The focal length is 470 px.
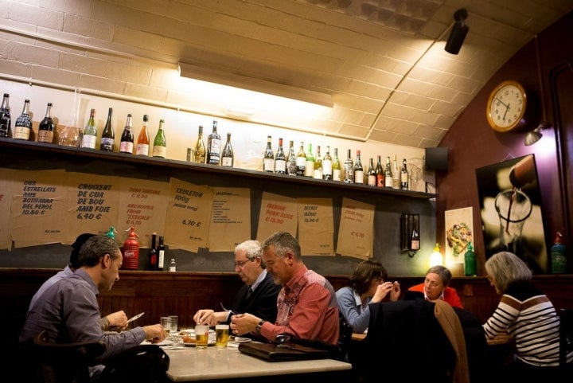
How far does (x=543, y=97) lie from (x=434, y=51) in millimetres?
1150

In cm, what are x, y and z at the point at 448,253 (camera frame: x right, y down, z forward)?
(193, 74, 554)

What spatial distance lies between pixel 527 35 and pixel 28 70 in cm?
480

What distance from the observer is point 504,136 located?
16.3 ft

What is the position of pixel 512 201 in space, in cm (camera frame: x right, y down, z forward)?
(227, 10, 468)

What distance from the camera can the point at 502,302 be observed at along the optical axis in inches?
133

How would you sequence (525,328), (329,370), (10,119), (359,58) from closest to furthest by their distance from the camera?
(329,370)
(525,328)
(10,119)
(359,58)

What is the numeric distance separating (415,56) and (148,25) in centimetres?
263

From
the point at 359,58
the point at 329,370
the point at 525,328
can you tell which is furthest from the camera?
the point at 359,58

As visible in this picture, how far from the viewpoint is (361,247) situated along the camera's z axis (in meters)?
5.33

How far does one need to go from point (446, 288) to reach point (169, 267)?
2.72 m

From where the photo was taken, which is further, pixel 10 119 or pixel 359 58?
pixel 359 58

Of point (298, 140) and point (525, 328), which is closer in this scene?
point (525, 328)

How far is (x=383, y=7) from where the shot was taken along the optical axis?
13.9 ft

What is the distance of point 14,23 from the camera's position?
12.5 feet

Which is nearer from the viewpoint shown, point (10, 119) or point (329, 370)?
point (329, 370)

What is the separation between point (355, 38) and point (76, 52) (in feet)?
8.37

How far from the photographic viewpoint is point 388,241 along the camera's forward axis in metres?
5.51

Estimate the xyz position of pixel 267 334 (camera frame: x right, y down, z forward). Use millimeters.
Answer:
(-105, 770, 2516)

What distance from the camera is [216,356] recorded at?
2.19 m

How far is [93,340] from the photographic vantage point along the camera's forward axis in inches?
82.1

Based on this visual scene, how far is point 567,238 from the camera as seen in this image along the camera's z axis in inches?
166

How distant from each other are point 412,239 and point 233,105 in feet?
8.55
